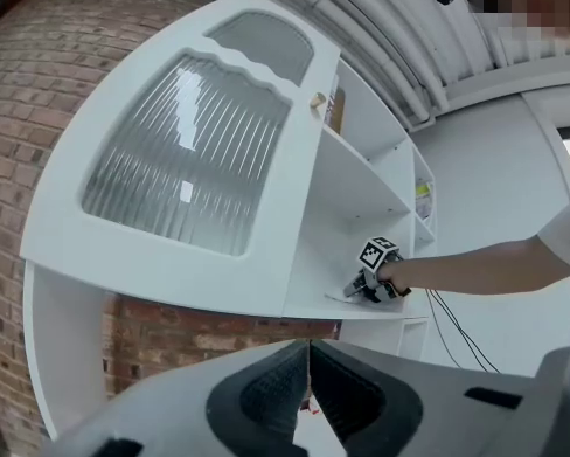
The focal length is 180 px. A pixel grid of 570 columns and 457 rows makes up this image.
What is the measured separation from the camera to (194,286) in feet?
0.516

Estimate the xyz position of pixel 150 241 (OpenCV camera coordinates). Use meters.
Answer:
(-0.125, 0.008, 0.145)

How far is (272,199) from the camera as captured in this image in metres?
0.212

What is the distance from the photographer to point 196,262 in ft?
0.533

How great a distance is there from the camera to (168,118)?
171mm

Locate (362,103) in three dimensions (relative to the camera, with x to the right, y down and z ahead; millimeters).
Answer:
(239, -418, 493)

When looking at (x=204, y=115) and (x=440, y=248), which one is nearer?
(x=204, y=115)

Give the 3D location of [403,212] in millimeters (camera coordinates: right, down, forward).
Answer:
(365, -61, 478)

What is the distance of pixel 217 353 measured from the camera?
16.67 inches

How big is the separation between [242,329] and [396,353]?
1.507 feet

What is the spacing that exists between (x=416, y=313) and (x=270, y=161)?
616 millimetres

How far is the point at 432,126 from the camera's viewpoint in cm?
105.9

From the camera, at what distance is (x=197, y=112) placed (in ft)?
0.616

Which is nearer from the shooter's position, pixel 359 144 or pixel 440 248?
pixel 359 144

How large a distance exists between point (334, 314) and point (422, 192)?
29.65 inches

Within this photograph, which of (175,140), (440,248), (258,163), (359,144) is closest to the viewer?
(175,140)

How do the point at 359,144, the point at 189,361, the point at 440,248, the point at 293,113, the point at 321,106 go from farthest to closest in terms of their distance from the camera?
the point at 440,248, the point at 359,144, the point at 189,361, the point at 321,106, the point at 293,113

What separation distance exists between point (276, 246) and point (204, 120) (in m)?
0.172

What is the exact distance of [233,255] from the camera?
184mm

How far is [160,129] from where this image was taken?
16.6 cm

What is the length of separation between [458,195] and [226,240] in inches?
50.28

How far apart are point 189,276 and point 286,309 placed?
4.91 inches

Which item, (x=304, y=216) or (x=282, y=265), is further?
(x=304, y=216)
